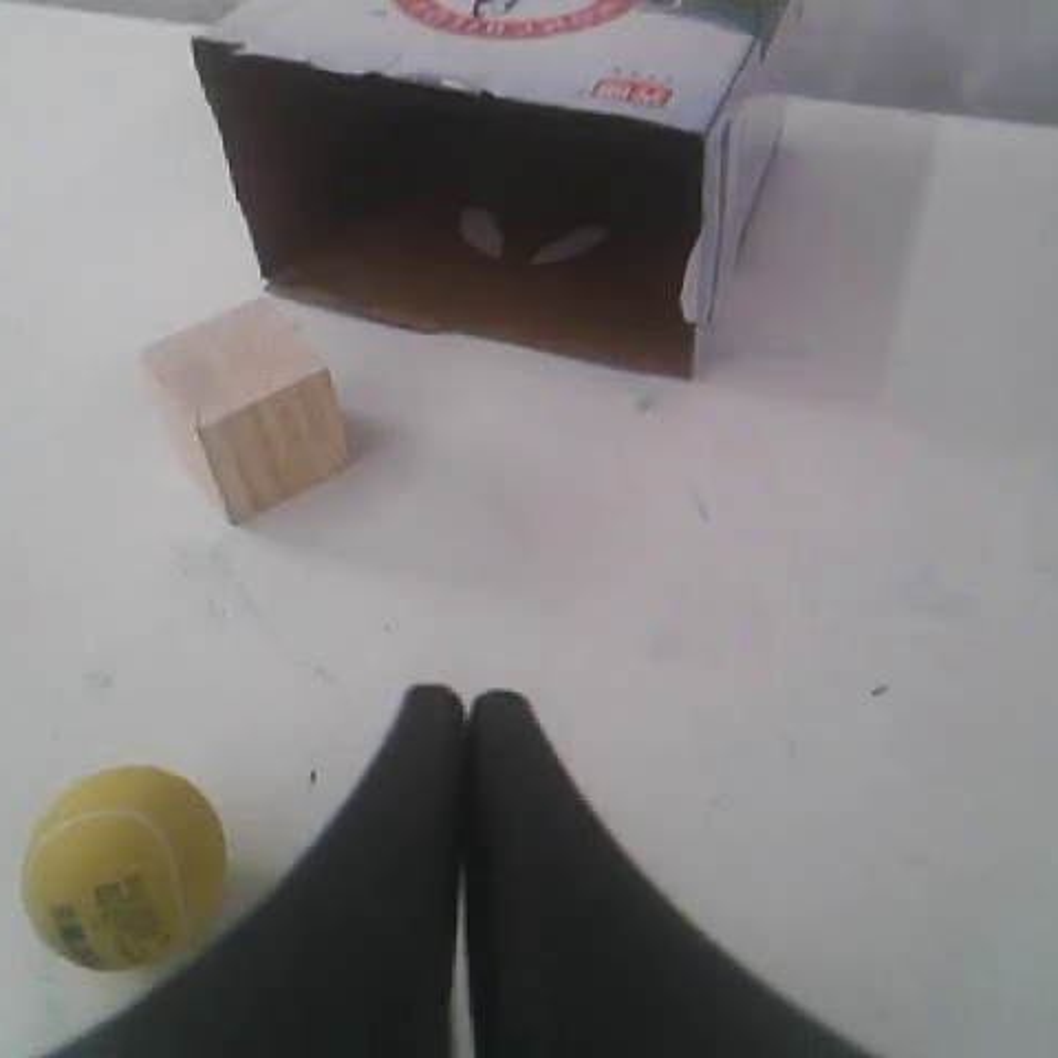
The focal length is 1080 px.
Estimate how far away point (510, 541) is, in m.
0.452
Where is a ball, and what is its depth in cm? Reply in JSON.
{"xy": [122, 867], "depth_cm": 30.9}
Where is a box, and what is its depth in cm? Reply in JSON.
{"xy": [492, 186], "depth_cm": 63.0}
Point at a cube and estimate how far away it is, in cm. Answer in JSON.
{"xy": [245, 406], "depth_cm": 42.8}
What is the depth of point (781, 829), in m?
0.361
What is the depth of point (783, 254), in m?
0.576
